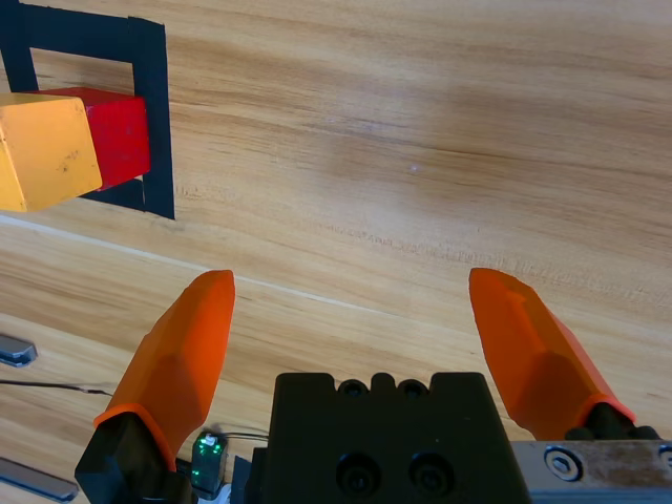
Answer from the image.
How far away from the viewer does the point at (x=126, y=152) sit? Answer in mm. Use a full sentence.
The point at (x=126, y=152) lies at roughly 208 mm from the camera.
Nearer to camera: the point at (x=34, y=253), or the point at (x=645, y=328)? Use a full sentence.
When the point at (x=34, y=253) and the point at (x=645, y=328) are compared by distance to the camera, the closer is the point at (x=645, y=328).
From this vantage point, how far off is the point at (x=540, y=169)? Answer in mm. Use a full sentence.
From where the picture was taken, the point at (x=540, y=169) is about 183 mm away.
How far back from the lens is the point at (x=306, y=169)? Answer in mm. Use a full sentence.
The range from the camera to the point at (x=306, y=169) is 210 mm.
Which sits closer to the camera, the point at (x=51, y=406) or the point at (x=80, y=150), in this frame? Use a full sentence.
Between the point at (x=51, y=406) and the point at (x=80, y=150), the one closer to the camera is the point at (x=80, y=150).
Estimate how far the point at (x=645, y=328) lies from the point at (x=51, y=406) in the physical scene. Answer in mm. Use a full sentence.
A straight line from the point at (x=51, y=406) to the point at (x=645, y=328) would be 457 mm long.
